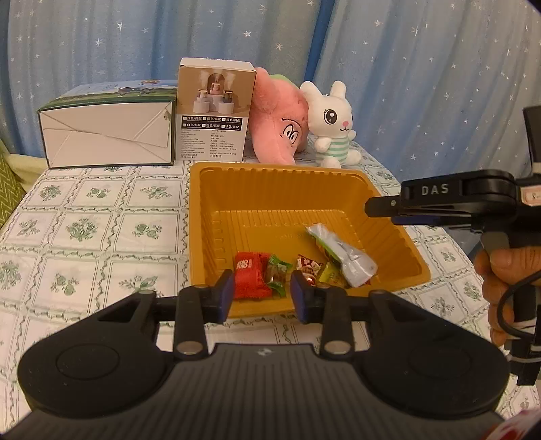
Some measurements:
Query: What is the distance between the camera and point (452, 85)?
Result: Approximately 22.5 inches
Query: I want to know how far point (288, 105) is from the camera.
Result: Approximately 17.9 inches
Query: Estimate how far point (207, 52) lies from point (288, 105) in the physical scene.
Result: Approximately 13.6 inches
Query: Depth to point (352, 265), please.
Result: Approximately 11.3 inches
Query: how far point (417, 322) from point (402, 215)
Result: Approximately 5.4 inches
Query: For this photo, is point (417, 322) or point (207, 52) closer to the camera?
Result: Point (417, 322)
